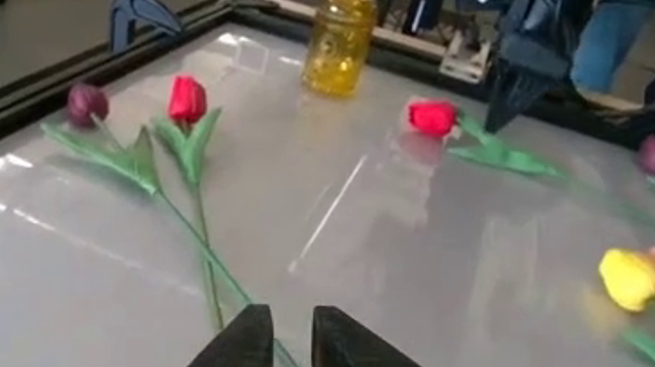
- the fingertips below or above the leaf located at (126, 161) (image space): below
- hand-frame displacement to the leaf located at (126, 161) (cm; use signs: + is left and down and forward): +10.1, +4.3, +33.8
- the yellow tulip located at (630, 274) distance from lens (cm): 40.8
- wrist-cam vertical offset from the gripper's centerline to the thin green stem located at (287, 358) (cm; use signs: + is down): +12.1
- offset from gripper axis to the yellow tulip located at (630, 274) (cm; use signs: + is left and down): -26.1, +11.0
